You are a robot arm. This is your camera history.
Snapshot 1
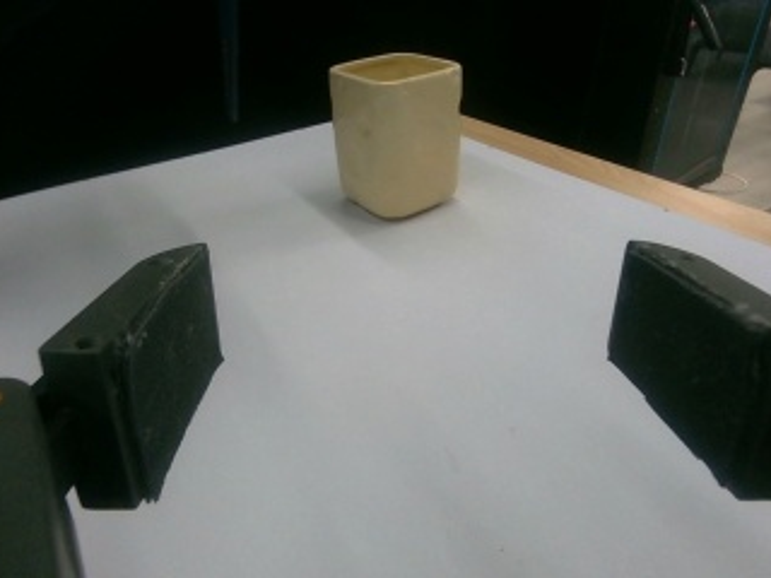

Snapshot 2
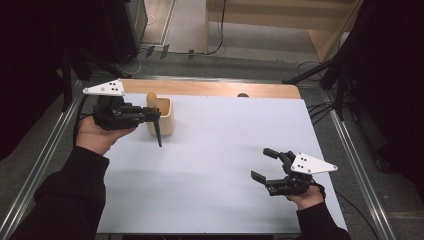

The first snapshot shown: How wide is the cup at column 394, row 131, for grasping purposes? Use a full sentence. The width across the cup at column 394, row 131 works out to 0.099 metres.
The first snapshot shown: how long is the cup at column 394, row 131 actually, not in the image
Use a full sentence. In the real world, the longest dimension of the cup at column 394, row 131 is about 0.141 metres.
